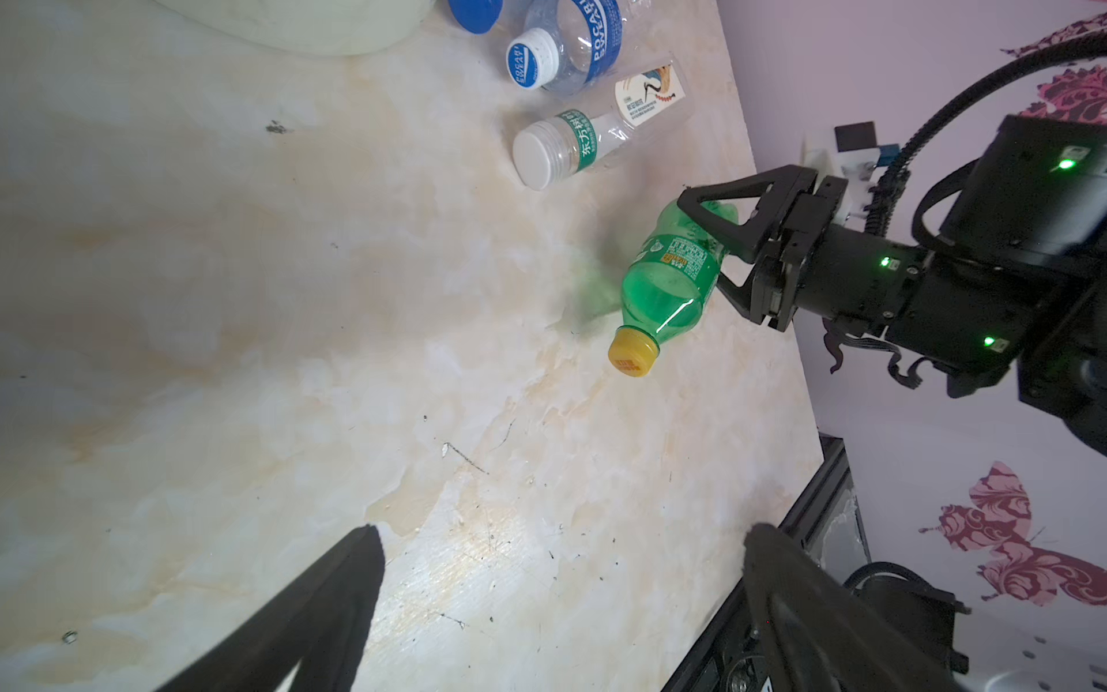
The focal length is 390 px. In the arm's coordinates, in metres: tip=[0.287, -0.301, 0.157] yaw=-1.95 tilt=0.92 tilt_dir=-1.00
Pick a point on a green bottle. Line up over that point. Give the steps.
Green bottle: pixel (670, 277)
Going straight down, the gripper lands at: (389, 485)
Gap right in the picture ≈ 0.154 m
Gap up in the picture ≈ 0.123 m
Picture right, in the arm's axes = (cos(yaw), sin(yaw)) = (cos(-1.95), sin(-1.95)) = (-0.370, -0.929)
Picture up, in the arm's axes = (-sin(yaw), cos(yaw)) = (0.929, -0.370)
Move = gap right × picture right + gap up × picture up = 0.154 × (-0.370, -0.929) + 0.123 × (0.929, -0.370) = (0.057, -0.189) m
Goal = tip + move = (0.287, -0.301) + (0.057, -0.189) = (0.344, -0.490) m
Length of the move = √(0.057² + (-0.189)²) = 0.197 m
Already lined up (within 0.02 m)? 0.197 ≥ 0.02, so no
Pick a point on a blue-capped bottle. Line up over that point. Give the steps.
Blue-capped bottle: pixel (571, 44)
Going straight down, the gripper lands at: (389, 485)
Gap right in the picture ≈ 0.077 m
Gap up in the picture ≈ 0.269 m
Picture right, in the arm's axes = (cos(yaw), sin(yaw)) = (cos(-1.95), sin(-1.95)) = (-0.370, -0.929)
Picture up, in the arm's axes = (-sin(yaw), cos(yaw)) = (0.929, -0.370)
Move = gap right × picture right + gap up × picture up = 0.077 × (-0.370, -0.929) + 0.269 × (0.929, -0.370) = (0.221, -0.171) m
Goal = tip + move = (0.287, -0.301) + (0.221, -0.171) = (0.508, -0.472) m
Length of the move = √(0.221² + (-0.171)²) = 0.279 m
Already lined up (within 0.02 m)? 0.279 ≥ 0.02, so no
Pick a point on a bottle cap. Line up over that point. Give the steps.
Bottle cap: pixel (632, 354)
Going straight down, the gripper lands at: (389, 485)
Gap right in the picture ≈ 0.137 m
Gap up in the picture ≈ 0.074 m
Picture right, in the arm's axes = (cos(yaw), sin(yaw)) = (cos(-1.95), sin(-1.95)) = (-0.370, -0.929)
Picture up, in the arm's axes = (-sin(yaw), cos(yaw)) = (0.929, -0.370)
Move = gap right × picture right + gap up × picture up = 0.137 × (-0.370, -0.929) + 0.074 × (0.929, -0.370) = (0.018, -0.155) m
Goal = tip + move = (0.287, -0.301) + (0.018, -0.155) = (0.305, -0.456) m
Length of the move = √(0.018² + (-0.155)²) = 0.156 m
Already lined up (within 0.02 m)? 0.156 ≥ 0.02, so no
